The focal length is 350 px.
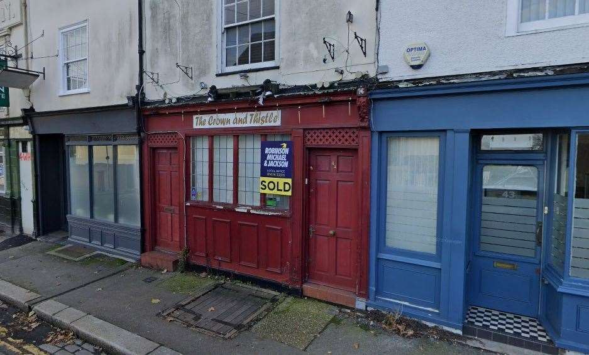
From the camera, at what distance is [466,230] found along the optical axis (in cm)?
489

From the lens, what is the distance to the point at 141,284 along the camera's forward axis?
6.82 meters

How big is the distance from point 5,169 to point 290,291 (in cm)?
1035

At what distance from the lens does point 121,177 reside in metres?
8.60

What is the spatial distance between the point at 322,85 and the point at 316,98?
223 mm

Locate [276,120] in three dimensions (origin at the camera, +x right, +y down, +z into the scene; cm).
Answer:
(-31, -100, 620)

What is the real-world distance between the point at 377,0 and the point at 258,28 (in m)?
2.33

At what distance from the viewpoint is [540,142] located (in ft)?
15.9

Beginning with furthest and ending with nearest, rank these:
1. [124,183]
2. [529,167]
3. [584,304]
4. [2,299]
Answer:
1. [124,183]
2. [2,299]
3. [529,167]
4. [584,304]

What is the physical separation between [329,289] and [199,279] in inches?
106

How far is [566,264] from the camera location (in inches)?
171

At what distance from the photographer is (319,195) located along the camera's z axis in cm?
603

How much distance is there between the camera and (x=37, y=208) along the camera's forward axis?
400 inches

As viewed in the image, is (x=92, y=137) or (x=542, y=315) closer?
(x=542, y=315)

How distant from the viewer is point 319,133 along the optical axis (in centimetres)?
587

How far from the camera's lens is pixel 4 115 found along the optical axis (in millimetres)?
10938

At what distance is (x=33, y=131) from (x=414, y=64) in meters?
10.4

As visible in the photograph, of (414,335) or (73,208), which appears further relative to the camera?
(73,208)

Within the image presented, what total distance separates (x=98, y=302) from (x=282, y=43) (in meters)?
5.45

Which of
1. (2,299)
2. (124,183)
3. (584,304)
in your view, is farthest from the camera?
(124,183)

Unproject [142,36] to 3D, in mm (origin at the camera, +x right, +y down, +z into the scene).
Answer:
(-3369, -3133, 7859)

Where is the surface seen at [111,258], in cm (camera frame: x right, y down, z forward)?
(-433, 192, 841)

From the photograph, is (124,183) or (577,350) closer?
(577,350)
